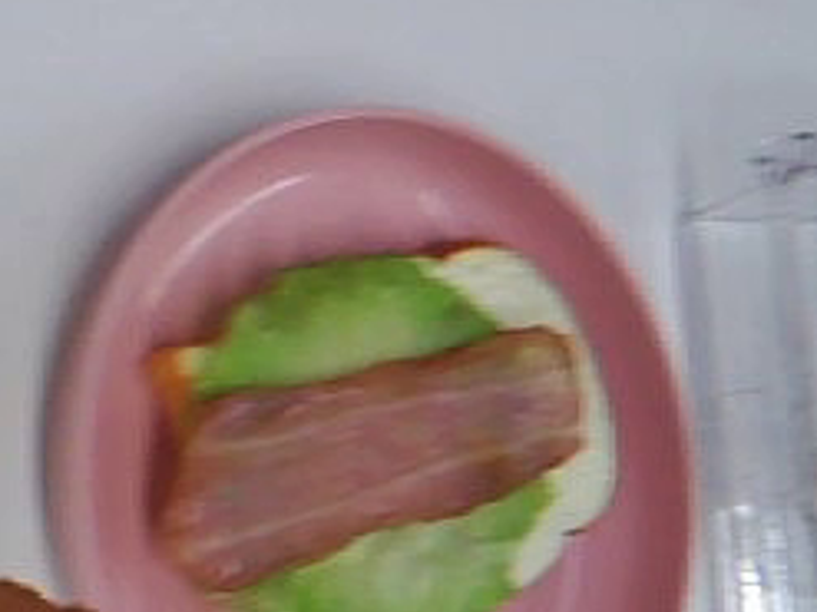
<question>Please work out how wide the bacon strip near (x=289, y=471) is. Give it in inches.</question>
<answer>For the bacon strip near (x=289, y=471), the width is 1.6 inches.</answer>
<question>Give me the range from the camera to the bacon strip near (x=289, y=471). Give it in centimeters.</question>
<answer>Looking through the camera, the bacon strip near (x=289, y=471) is about 41.8 centimeters away.</answer>
